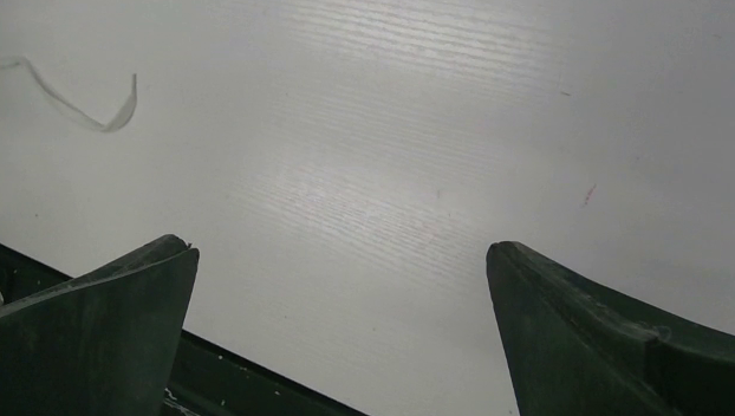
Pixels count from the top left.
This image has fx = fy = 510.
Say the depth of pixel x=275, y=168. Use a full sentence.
Looking through the camera, pixel x=275, y=168 is about 38.9 cm away.

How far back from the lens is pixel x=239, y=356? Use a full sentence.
Along the camera's viewing axis, pixel x=239, y=356 is 43.1 cm out.

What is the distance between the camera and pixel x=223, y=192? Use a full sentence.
The depth of pixel x=223, y=192 is 40.7 cm.

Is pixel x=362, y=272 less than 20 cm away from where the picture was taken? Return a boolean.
false

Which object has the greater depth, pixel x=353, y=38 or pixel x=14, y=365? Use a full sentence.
In terms of distance to the camera, between pixel x=353, y=38 and pixel x=14, y=365 the larger belongs to pixel x=353, y=38.

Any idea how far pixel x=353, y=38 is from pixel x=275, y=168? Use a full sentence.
The 3D distance between pixel x=353, y=38 and pixel x=275, y=168 comes to 11.4 cm.

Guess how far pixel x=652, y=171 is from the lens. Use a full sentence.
Pixel x=652, y=171 is at a depth of 31.6 cm.

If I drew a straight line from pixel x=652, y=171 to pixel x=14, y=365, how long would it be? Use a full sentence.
Measured in 3D, the distance from pixel x=652, y=171 to pixel x=14, y=365 is 33.6 cm.

